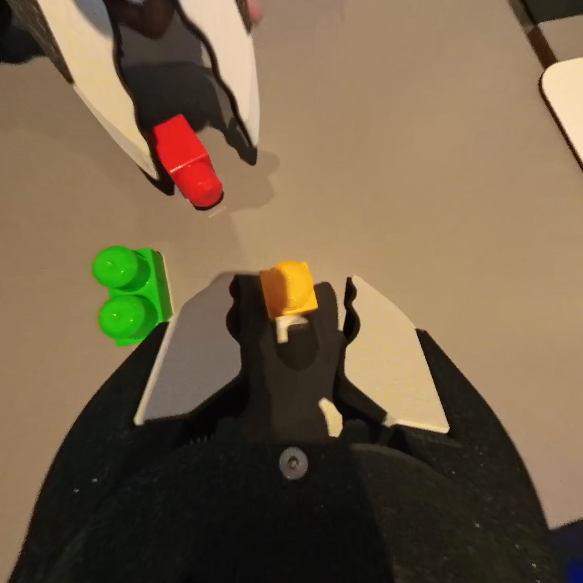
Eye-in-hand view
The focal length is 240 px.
(1) what is distance of the red block at [185, 161] to the camera
(Unit: m)
Solution: 0.170 m.
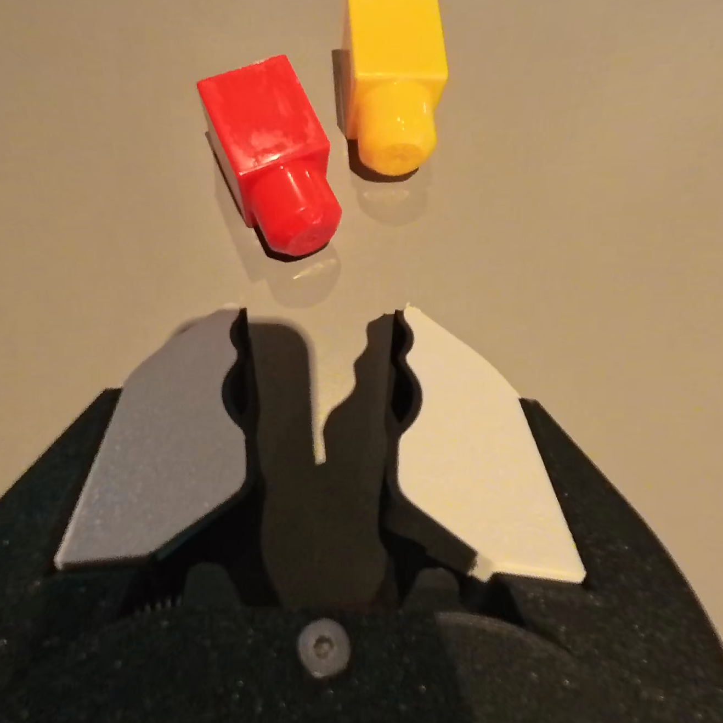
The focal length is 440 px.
(2) what is distance of the red one-stud block at [267, 148] to the camera
(Unit: m)
Solution: 0.130 m.
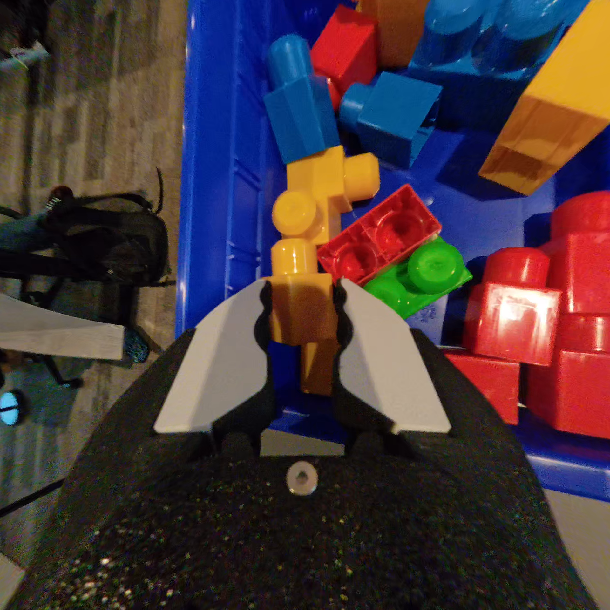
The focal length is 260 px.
(3) what is distance of the upturned red block at [379, 237] to the camera
(Unit: m)
Solution: 0.152 m.
